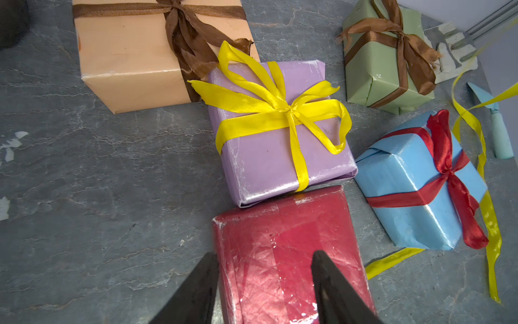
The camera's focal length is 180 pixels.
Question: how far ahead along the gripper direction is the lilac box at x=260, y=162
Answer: 0.086m

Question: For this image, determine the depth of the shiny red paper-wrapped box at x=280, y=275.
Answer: 0.152m

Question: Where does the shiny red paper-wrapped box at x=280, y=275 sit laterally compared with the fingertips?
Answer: right 0.016m

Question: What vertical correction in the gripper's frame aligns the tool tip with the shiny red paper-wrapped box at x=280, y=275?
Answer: down 0.062m

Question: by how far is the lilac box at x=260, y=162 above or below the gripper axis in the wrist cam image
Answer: up 0.010m

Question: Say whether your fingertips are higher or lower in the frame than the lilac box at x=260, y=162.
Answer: lower

